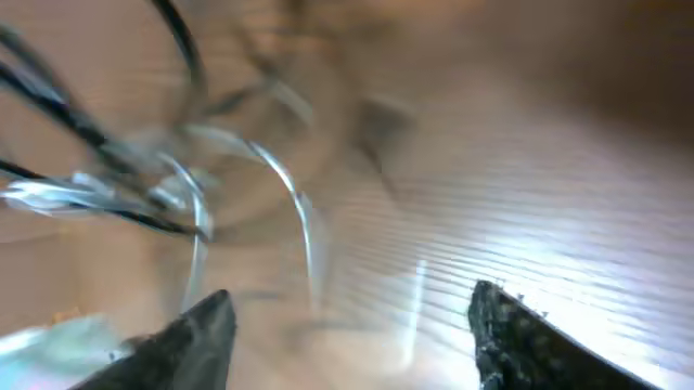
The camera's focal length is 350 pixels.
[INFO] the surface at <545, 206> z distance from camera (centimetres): 15
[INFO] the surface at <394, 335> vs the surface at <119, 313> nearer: surface at <394, 335>
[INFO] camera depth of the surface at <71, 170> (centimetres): 75
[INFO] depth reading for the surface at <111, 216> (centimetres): 60
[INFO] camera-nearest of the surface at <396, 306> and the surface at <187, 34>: surface at <396, 306>
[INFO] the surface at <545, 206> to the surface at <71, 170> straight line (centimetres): 91
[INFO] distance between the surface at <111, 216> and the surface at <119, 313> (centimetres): 21
